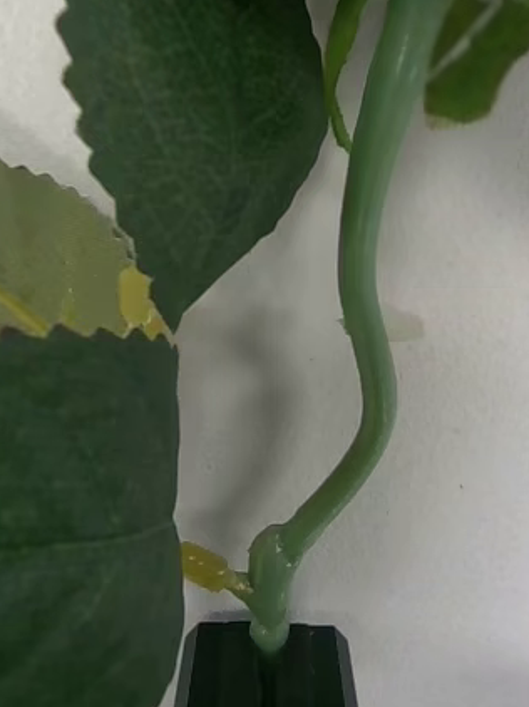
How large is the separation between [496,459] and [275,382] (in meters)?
0.04

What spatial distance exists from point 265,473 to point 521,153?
0.190ft

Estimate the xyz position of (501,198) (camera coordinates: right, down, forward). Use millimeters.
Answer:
(33, -21, 89)

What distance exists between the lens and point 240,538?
10.1 cm

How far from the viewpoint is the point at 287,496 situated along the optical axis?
101mm

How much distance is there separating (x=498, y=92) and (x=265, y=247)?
0.04m

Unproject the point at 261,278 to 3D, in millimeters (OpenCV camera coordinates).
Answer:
(0, -10, 89)

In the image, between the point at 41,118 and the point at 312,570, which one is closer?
the point at 41,118

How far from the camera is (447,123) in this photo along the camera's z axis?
84mm

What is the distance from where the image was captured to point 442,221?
0.292ft

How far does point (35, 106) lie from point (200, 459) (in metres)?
0.05

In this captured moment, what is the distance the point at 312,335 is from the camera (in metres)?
0.09

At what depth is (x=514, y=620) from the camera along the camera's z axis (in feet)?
0.37

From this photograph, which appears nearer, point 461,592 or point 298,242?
point 298,242

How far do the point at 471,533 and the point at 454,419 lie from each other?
0.068 feet

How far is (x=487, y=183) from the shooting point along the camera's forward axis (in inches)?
3.47

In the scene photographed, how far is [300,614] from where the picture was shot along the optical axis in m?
0.11

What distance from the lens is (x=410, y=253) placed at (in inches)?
3.54

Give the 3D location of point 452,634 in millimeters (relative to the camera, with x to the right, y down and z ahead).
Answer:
(32, 47, 112)

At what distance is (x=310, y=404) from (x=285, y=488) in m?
0.01

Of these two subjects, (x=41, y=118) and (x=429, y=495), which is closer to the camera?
(x=41, y=118)
